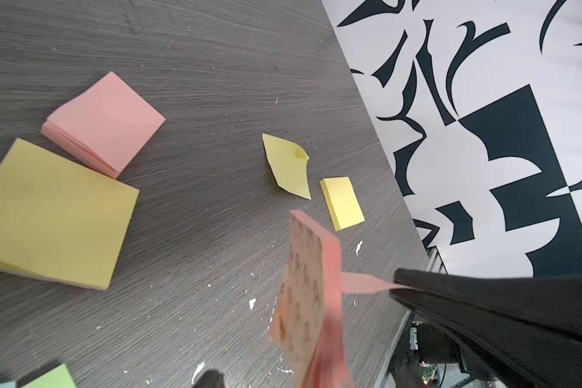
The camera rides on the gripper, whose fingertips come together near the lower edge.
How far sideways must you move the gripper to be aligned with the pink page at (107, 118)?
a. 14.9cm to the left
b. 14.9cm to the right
a
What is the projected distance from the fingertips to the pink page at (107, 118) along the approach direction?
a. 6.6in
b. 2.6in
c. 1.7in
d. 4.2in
a
